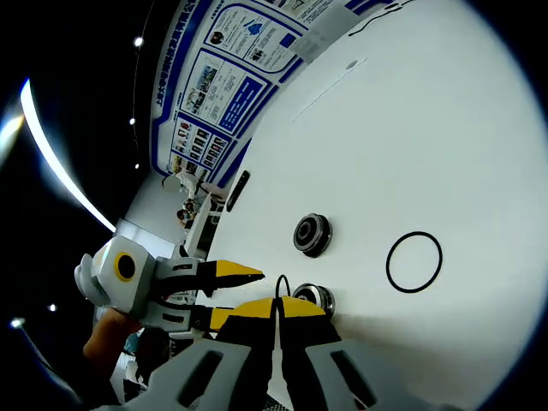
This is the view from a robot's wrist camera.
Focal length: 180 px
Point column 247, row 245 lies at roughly 0.366 m from the camera.
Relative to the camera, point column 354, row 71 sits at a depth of 0.283 m.
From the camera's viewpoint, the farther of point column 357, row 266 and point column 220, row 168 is point column 220, row 168.
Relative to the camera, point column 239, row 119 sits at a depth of 2.324 m.
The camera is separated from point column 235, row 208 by 0.578 m.
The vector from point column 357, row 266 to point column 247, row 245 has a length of 0.264 m.
